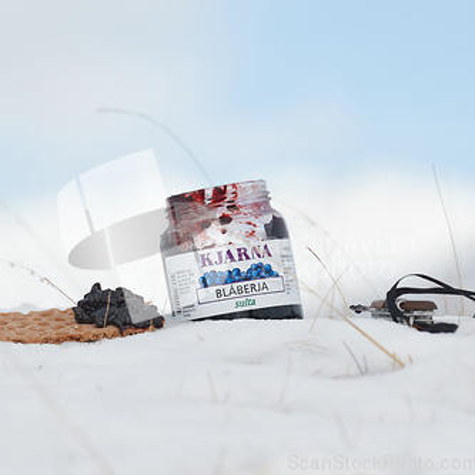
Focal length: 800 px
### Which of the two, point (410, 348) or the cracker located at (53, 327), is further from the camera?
The cracker located at (53, 327), it's more distant.

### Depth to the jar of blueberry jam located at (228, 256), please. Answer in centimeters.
About 51.5 cm from the camera.

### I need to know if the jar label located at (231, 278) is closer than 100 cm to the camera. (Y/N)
Y

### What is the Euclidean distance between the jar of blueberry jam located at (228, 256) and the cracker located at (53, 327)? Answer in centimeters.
Somewhere around 12.1 cm.

